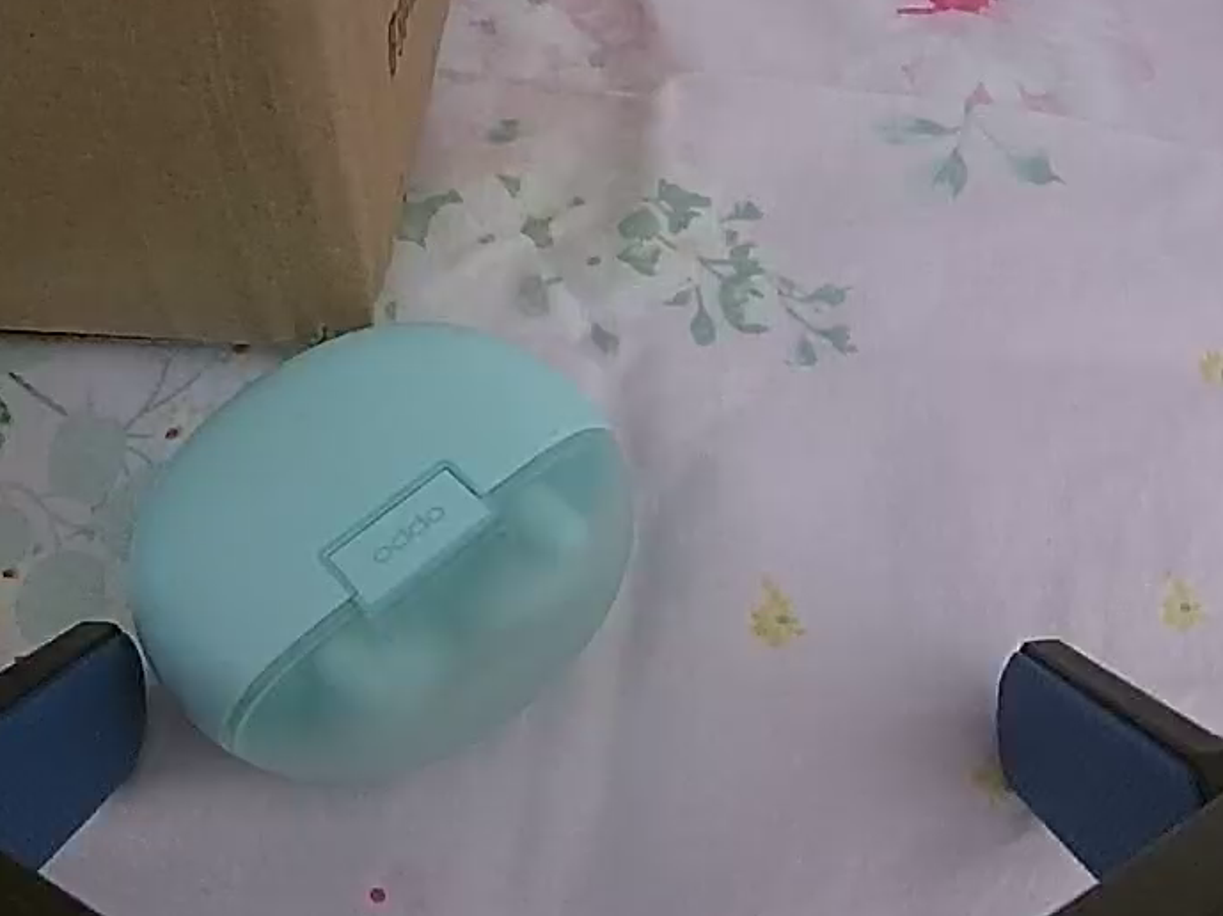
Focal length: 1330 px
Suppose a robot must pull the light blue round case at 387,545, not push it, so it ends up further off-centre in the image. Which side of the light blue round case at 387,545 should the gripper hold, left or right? Left.
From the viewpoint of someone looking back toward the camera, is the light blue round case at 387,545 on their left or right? Right.
